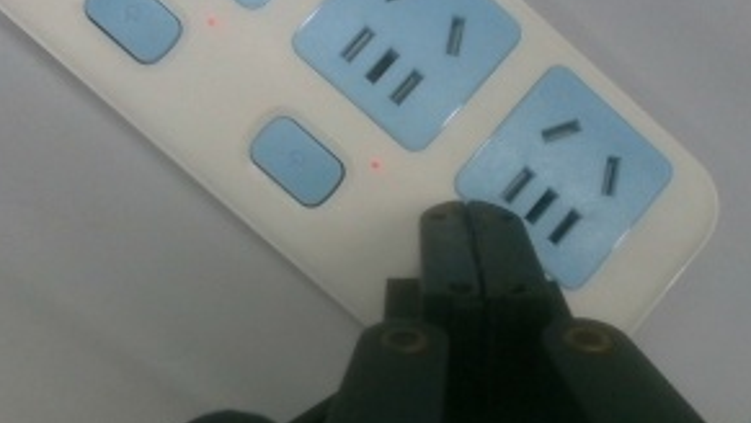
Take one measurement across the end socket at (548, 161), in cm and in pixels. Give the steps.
Physical size ≈ 3.3 cm
Endpoints: (503, 121), (627, 230)
Size in pixels = √((627 - 503)² + (230 - 121)²) = 165 px
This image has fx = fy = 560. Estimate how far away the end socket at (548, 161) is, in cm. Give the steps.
Depth = focal length · physical size / size in pixels = 560 · 3.3 / 165 = 11.2 cm
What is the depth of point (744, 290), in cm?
14.7
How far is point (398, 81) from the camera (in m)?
0.110
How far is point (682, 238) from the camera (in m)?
0.114
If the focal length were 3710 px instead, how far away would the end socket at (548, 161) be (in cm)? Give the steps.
Depth = focal length · physical size / size in pixels = 3710 · 3.3 / 165 = 74.2 cm
